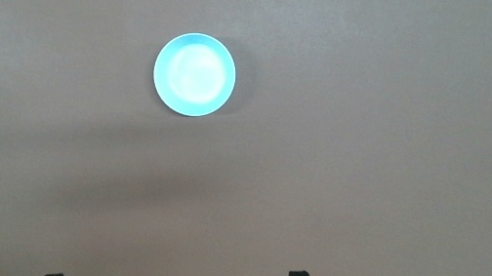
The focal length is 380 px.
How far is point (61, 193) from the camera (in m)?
0.644
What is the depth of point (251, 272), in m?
0.649
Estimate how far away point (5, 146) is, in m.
0.636
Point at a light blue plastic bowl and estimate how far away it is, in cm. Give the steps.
Location: (194, 66)
Edge pixels: (194, 33), (194, 115)
Size in the image = 115 - 33 = 82 px
Physical size ≈ 12.2 cm
Depth = focal length * physical size / size in the image = 380 * 12.2 / 82 = 56.5 cm
